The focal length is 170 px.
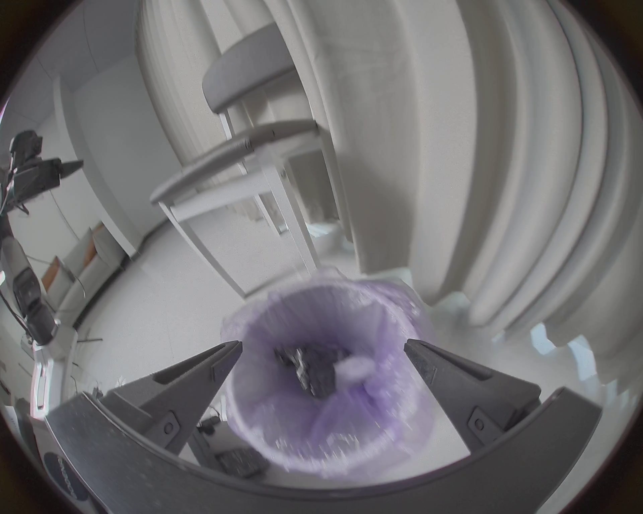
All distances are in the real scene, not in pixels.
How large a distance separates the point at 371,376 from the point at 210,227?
1.505 metres

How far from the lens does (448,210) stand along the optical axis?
219 millimetres

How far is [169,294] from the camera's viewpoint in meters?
0.757

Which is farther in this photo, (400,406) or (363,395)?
(363,395)

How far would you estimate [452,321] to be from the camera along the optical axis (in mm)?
348

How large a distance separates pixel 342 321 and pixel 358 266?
0.264 meters

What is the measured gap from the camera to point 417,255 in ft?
1.242

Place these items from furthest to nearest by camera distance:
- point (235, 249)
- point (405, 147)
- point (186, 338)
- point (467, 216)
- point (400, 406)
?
point (235, 249), point (186, 338), point (405, 147), point (467, 216), point (400, 406)

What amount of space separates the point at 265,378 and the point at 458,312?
1.490ft

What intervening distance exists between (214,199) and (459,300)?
2.021ft

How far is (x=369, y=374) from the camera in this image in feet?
0.733

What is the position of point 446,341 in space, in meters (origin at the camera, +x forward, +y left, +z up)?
(0.323, -0.295, -0.195)

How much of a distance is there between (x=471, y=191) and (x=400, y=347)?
0.212m

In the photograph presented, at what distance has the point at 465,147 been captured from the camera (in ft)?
0.474

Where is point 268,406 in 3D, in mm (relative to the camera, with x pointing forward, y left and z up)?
(161, 61, -175)

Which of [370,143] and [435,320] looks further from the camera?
[435,320]

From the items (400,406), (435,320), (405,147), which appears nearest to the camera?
(400,406)

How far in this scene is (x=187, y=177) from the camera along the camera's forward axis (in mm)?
244

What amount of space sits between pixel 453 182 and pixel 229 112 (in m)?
0.735

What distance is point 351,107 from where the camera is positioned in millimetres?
226

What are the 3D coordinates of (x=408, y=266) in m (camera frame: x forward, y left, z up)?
(0.461, -0.252, -0.022)

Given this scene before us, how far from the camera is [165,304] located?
0.707m

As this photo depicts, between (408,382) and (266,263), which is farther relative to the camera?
(266,263)
